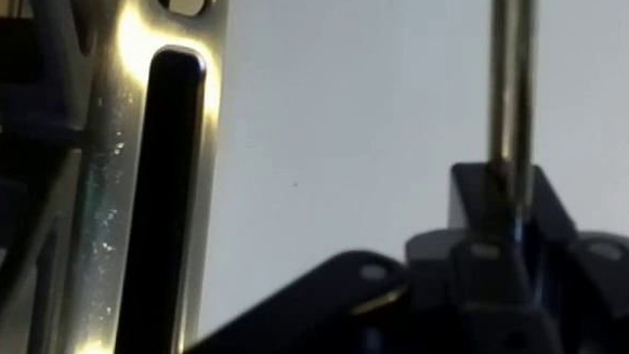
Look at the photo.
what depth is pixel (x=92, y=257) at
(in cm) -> 25.7 cm
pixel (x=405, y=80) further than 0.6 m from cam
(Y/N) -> N
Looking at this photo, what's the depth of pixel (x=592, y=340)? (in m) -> 0.114 m
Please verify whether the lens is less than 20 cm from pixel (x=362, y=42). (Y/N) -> N
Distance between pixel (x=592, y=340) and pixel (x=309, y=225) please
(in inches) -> 8.8 in
